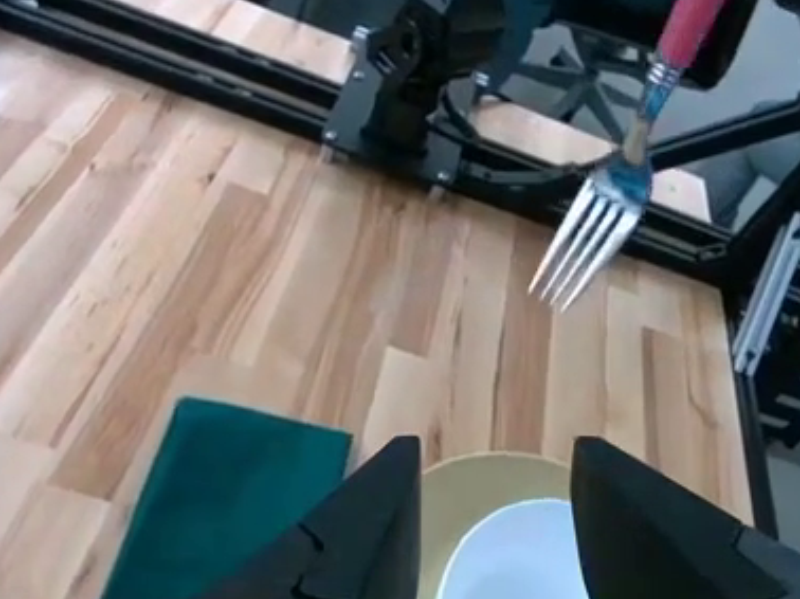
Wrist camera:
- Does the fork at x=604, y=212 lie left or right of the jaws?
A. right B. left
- A. right
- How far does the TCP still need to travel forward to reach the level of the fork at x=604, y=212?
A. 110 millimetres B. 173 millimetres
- B. 173 millimetres
